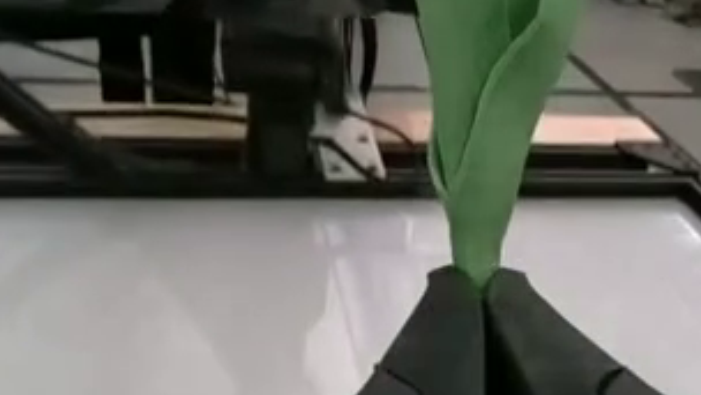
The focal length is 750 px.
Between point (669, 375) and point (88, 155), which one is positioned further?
point (88, 155)

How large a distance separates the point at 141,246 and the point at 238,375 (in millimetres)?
148

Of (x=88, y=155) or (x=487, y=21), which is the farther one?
(x=88, y=155)

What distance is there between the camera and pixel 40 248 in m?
0.53

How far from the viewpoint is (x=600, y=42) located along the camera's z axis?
3.99 metres

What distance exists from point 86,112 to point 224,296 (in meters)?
0.29

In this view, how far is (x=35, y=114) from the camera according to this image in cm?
55.1

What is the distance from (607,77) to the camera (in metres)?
3.53

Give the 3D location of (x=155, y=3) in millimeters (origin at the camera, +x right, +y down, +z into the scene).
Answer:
(-64, -64, 250)

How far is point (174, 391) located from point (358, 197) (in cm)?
25.0

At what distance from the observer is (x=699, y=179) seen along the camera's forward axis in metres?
0.67

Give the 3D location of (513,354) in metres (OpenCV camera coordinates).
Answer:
(0.017, 0.017, 0.078)

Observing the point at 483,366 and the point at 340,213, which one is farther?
the point at 340,213

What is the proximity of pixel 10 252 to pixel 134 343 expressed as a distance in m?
0.13

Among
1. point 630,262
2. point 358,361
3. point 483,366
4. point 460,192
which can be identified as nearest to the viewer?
point 483,366

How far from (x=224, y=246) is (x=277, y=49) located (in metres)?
0.15

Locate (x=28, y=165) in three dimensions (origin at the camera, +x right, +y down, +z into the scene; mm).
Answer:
(-251, -26, 603)

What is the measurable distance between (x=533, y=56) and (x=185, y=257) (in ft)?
1.47

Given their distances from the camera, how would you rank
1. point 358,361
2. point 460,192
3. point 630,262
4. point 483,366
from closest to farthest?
point 483,366, point 460,192, point 358,361, point 630,262

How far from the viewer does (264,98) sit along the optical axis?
1.950 feet

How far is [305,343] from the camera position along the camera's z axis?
0.47 m

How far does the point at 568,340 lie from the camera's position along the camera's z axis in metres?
0.08

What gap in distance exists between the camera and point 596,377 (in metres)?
0.07
